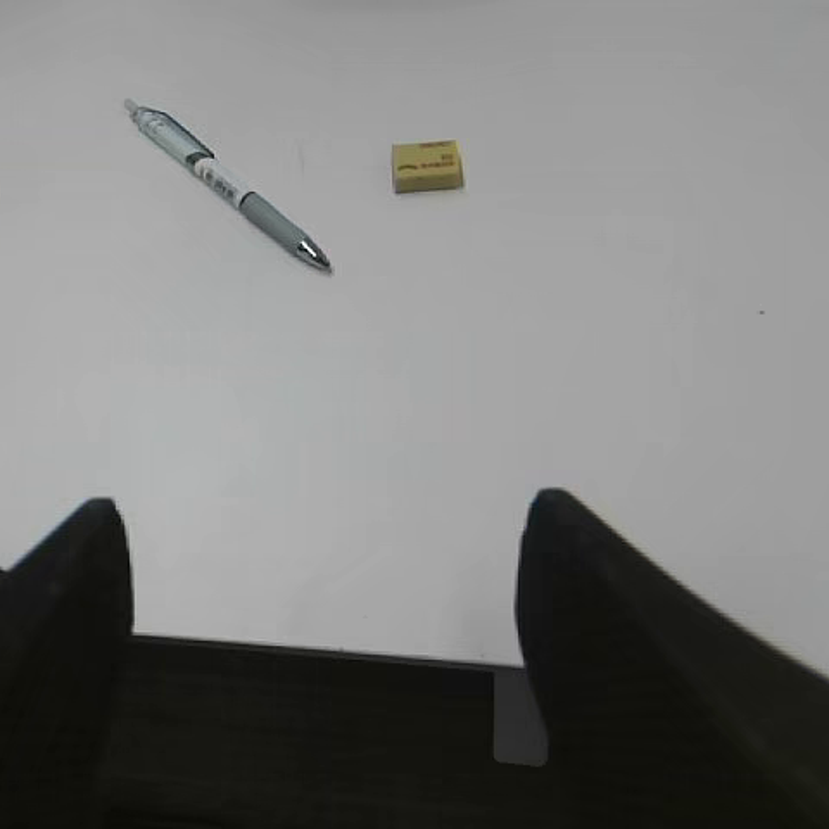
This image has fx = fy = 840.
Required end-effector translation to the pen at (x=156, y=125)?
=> Left: 7.9 centimetres, up: 1.4 centimetres, forward: 34.7 centimetres.
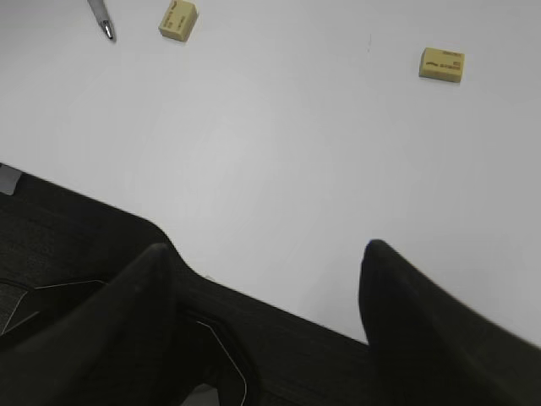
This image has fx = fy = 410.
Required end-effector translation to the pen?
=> Left: 13.4 centimetres, up: 5.3 centimetres, forward: 29.2 centimetres.
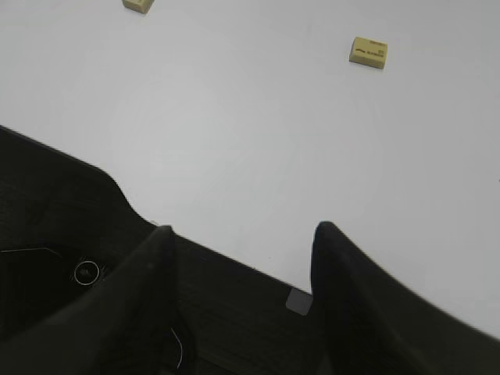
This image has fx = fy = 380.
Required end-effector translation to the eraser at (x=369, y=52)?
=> Right: 11.9 centimetres, up: 2.7 centimetres, forward: 27.2 centimetres.
